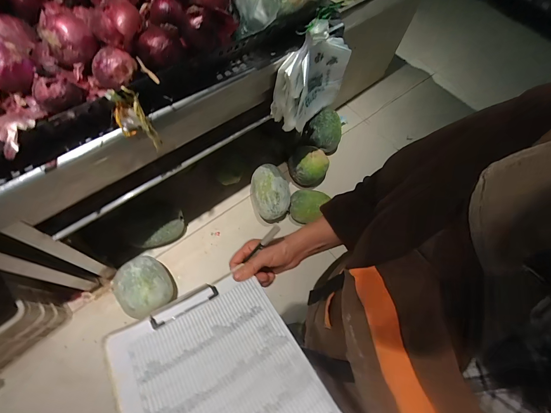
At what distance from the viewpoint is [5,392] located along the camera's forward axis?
114.6 centimetres

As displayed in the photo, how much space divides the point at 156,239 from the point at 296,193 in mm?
735

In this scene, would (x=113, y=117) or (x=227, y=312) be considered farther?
(x=113, y=117)

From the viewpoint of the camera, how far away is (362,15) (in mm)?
1198

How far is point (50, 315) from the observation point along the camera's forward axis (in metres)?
1.147

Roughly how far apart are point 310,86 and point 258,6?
1.361ft

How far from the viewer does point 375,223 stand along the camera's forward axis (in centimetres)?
31.9

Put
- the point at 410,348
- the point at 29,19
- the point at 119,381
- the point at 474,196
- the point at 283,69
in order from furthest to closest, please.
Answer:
the point at 283,69 → the point at 29,19 → the point at 119,381 → the point at 410,348 → the point at 474,196

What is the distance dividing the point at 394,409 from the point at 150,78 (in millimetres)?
724

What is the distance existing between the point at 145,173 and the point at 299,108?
58.6 cm

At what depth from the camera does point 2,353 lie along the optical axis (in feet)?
3.586

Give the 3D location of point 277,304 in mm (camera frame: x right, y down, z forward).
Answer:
(9, 495, 1415)

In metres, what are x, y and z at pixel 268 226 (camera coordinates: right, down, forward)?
(-0.043, 0.114, 1.571)

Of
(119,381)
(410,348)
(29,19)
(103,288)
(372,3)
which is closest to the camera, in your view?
(410,348)

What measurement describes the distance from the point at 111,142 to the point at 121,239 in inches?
29.24

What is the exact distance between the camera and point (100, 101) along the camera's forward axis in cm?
60.6

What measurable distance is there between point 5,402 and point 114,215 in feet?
2.823

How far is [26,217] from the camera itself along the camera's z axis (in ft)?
2.488

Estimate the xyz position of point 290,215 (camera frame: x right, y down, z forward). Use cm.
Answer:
(8.3, 5.1, 154.7)

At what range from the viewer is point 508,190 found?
0.182 meters

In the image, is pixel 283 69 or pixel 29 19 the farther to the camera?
pixel 283 69

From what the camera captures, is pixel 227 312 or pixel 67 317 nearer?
pixel 227 312

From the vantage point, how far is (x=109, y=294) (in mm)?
1335
